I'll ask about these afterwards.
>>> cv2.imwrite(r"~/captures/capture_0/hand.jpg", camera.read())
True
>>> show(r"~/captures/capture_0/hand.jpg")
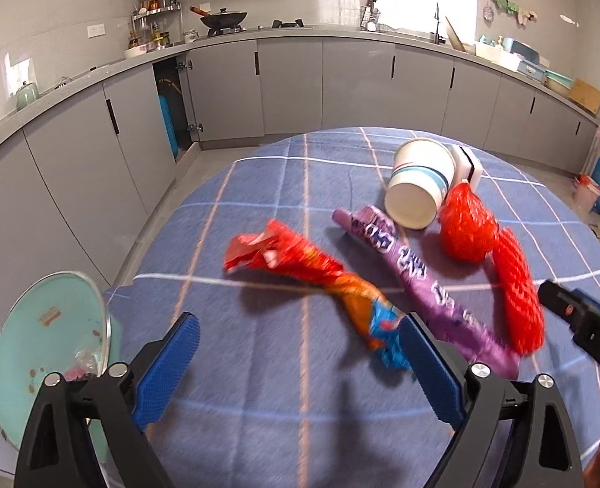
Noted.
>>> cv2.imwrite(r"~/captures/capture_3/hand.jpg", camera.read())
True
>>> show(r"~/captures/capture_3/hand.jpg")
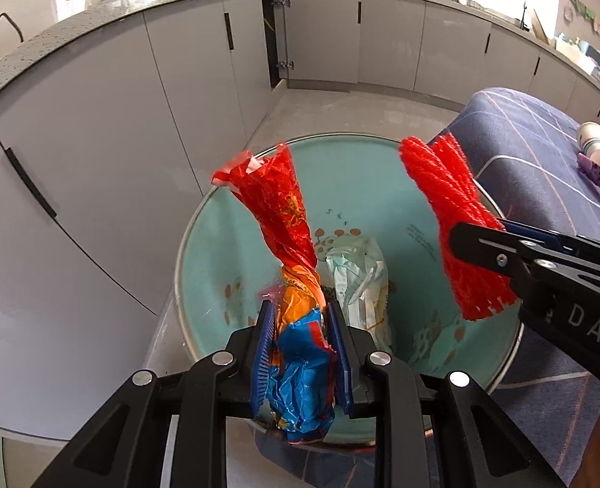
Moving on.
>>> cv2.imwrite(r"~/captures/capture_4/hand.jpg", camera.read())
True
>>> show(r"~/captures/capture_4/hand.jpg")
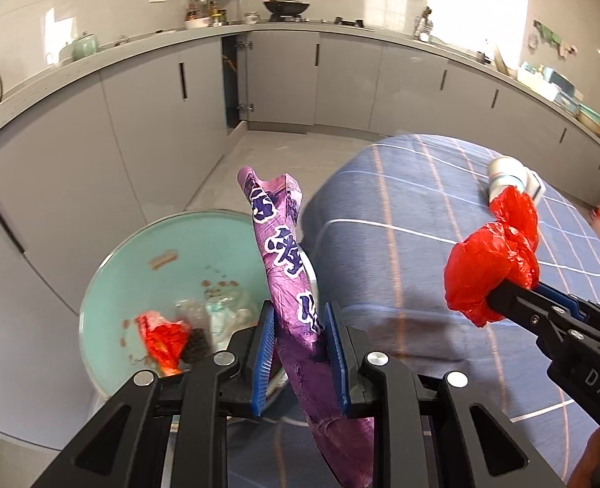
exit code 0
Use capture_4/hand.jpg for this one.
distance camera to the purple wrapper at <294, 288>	11.9cm
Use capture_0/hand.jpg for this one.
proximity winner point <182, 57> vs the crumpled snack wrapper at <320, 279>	the crumpled snack wrapper at <320, 279>
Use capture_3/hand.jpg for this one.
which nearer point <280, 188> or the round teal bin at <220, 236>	point <280, 188>
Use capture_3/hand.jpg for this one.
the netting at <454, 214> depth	12.2cm
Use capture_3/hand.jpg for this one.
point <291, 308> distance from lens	11.6cm
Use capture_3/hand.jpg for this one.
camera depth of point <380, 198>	24.8cm
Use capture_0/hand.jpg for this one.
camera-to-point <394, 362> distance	13.7cm
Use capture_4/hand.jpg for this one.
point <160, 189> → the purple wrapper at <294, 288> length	90.8cm
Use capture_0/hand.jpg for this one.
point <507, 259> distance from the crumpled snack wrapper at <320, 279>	16.5cm
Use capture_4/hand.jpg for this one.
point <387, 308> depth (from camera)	18.4cm
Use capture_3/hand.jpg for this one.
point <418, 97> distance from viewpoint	146.9cm
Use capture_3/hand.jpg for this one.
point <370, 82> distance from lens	147.2cm
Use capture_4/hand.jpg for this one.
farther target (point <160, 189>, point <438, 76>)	point <438, 76>
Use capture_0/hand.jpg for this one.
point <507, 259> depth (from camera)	17.9cm
